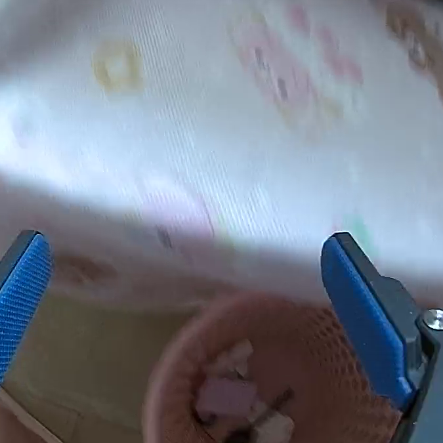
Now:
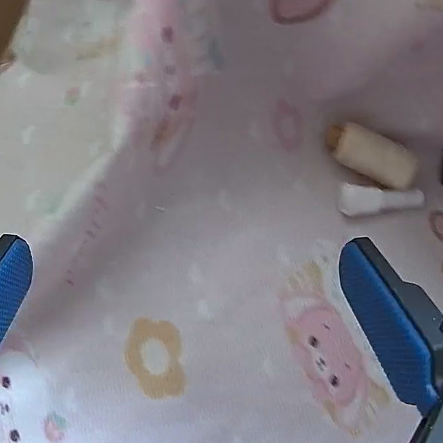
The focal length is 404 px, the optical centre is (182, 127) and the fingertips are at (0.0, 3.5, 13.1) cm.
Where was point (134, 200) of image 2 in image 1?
out of view
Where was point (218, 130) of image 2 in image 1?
out of view
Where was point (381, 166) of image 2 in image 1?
out of view
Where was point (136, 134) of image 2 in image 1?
out of view
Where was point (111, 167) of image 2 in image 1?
out of view
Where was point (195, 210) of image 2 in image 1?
out of view
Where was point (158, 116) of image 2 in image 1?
out of view
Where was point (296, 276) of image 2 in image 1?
[242, 15]
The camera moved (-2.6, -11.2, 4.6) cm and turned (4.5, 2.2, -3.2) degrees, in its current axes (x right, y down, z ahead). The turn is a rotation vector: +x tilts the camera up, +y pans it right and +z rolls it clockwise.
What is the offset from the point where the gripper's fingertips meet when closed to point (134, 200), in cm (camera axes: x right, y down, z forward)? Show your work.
Same point in image 1: out of view, so can't triangulate
Depth ≈ 17.1 cm
Right of the camera = (x - centre x) × depth / focal length = (134 - 182) × 17.1 / 404 = -2.0 cm
Down from the camera = (y - centre y) × depth / focal length = (200 - 127) × 17.1 / 404 = 3.1 cm
From the fingertips = (right, down, depth) - fingertips = (-2.0, 3.1, 17.1) - (0.0, 3.5, 13.1) = (-2.0, -0.4, 4.0) cm
If I closed now, would that point be between the fingertips? no
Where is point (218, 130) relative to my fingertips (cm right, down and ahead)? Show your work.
Same point in image 1: out of view, so can't triangulate
Depth ≈ 20.0 cm
Right of the camera = (x - centre x) × depth / focal length = (218 - 182) × 20.0 / 404 = 1.8 cm
Down from the camera = (y - centre y) × depth / focal length = (130 - 127) × 20.0 / 404 = 0.1 cm
From the fingertips = (right, down, depth) - fingertips = (1.8, 0.1, 20.0) - (0.0, 3.5, 13.1) = (1.8, -3.4, 6.9) cm
If I closed now, would that point be between the fingertips? no
